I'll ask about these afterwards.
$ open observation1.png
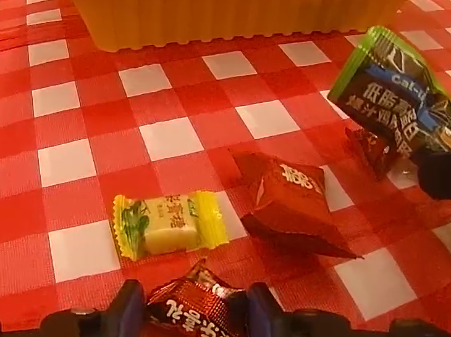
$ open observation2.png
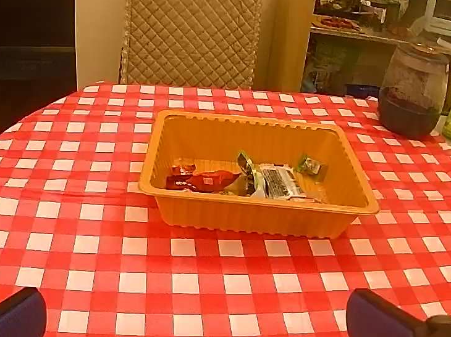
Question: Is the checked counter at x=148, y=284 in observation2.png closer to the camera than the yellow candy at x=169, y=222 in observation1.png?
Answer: Nope.

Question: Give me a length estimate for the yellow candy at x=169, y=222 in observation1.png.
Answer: 4.6cm.

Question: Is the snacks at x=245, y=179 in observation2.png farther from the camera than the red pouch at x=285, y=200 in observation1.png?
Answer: Yep.

